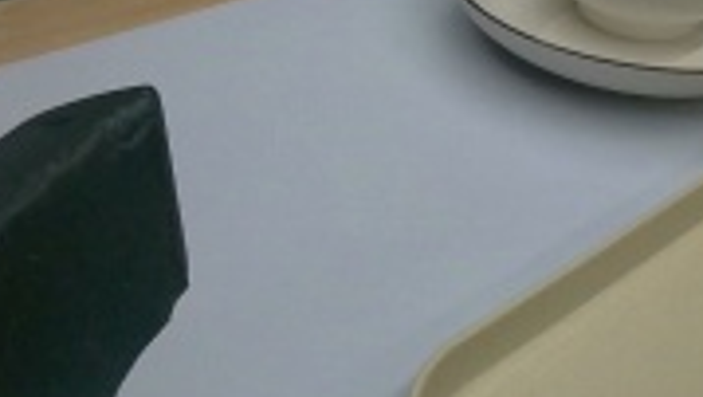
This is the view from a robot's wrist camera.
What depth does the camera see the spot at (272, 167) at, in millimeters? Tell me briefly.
Roughly 313mm.
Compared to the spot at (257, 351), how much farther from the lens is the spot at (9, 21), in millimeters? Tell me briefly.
Around 195mm, I think.
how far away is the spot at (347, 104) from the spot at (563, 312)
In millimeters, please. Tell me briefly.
Around 137mm.
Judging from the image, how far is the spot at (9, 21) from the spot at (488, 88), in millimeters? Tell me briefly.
237mm
